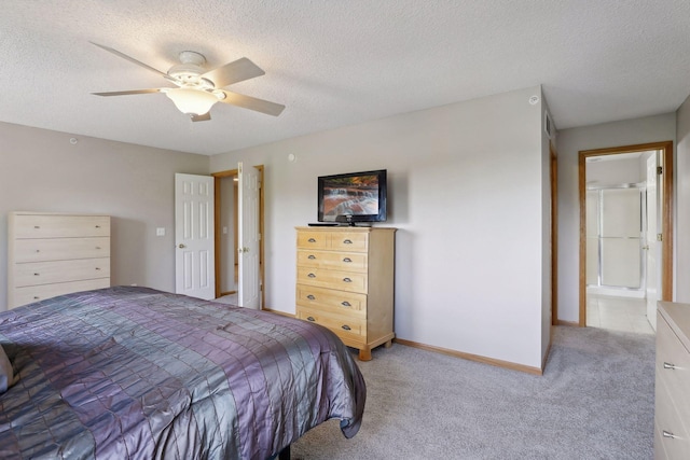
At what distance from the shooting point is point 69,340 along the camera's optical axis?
4.86 feet

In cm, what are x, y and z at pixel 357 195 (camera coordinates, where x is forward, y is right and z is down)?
(350, 13, -36)

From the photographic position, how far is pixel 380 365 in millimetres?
2932

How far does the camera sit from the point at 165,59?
2262 mm

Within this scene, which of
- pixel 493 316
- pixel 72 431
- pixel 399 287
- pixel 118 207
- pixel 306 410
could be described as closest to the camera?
pixel 72 431

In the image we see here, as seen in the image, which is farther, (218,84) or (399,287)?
(399,287)

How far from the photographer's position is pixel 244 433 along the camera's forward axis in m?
1.19

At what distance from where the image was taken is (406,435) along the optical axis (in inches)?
76.9

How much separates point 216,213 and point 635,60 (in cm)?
530

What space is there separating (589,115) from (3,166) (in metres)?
6.23

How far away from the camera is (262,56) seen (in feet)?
7.37

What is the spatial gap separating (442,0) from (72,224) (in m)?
4.24

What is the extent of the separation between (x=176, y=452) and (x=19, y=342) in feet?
3.38

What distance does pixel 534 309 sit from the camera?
2.77 m

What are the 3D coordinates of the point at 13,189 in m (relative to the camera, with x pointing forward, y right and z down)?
(3.73, -3.64, -0.45)

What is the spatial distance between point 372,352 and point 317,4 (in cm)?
279

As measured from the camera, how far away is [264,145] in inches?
186

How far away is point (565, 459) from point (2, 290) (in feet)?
17.2

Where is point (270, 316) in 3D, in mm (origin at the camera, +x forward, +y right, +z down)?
(1906, -421, 484)

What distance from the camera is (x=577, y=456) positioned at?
5.88ft

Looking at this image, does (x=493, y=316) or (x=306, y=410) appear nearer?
(x=306, y=410)

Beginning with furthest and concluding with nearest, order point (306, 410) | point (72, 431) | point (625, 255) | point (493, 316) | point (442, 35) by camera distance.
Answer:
point (625, 255) > point (493, 316) > point (442, 35) > point (306, 410) > point (72, 431)

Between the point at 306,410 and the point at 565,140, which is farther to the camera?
the point at 565,140
